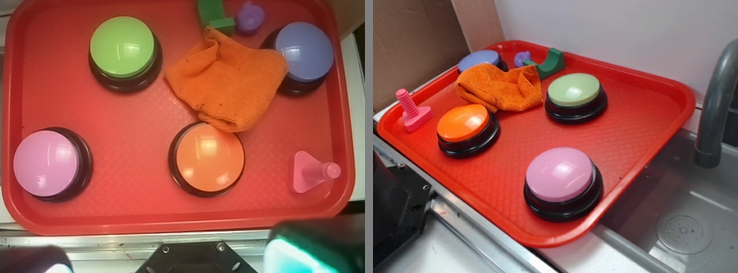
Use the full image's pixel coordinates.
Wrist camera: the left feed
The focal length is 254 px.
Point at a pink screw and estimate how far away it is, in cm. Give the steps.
Pixel: (311, 171)
Edge pixels: (293, 171), (341, 173)
Span in pixels = √((341 - 293)² + (173 - 171)²) = 48 px
Real span ≈ 5.2 cm
Depth = focal length × real span / span in pixels = 254 × 5.2 / 48 = 27.5 cm
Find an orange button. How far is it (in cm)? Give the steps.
Pixel: (208, 158)
Edge pixels: (170, 147), (241, 175)
Span in pixels = √((241 - 170)² + (175 - 147)²) = 76 px
Real span ≈ 8.0 cm
Depth = focal length × real span / span in pixels = 254 × 8.0 / 76 = 26.7 cm
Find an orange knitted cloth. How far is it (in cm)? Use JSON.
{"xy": [228, 79], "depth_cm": 27.4}
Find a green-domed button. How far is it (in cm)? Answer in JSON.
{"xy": [123, 51], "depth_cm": 26.9}
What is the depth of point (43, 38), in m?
0.301
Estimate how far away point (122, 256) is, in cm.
28.4
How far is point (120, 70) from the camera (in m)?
0.270
